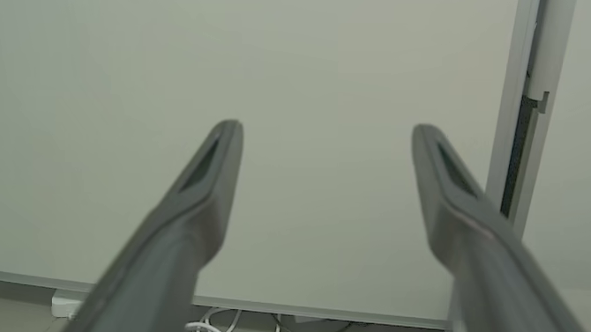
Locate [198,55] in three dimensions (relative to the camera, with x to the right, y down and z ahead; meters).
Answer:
(-0.147, -0.168, 0.652)

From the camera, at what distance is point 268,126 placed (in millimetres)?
681

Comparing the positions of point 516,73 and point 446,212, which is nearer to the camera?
point 446,212

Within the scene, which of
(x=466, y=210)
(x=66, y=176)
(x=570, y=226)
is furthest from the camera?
(x=66, y=176)

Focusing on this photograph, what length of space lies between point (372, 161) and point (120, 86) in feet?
1.36

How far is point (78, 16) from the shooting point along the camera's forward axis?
2.151ft

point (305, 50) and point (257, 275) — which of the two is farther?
point (257, 275)

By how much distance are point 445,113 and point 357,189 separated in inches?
7.28

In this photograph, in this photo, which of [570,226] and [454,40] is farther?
[570,226]

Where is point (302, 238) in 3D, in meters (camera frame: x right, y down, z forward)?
(0.012, 0.121, 0.751)

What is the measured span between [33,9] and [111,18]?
4.94 inches

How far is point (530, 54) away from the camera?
0.59 meters

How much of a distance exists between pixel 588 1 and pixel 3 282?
1192 millimetres

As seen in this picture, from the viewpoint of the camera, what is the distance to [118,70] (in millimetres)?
680

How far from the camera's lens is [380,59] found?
615 mm

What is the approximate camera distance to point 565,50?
1.862 feet

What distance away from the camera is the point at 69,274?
33.55 inches

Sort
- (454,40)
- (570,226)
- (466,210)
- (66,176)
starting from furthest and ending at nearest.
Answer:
(66,176)
(570,226)
(454,40)
(466,210)

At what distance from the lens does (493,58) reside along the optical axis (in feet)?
1.94

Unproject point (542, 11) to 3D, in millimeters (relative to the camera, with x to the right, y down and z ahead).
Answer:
(349, -218, 566)

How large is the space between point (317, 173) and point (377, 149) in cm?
10.3

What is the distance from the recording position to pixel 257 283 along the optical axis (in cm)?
80.1

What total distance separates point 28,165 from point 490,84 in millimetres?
768
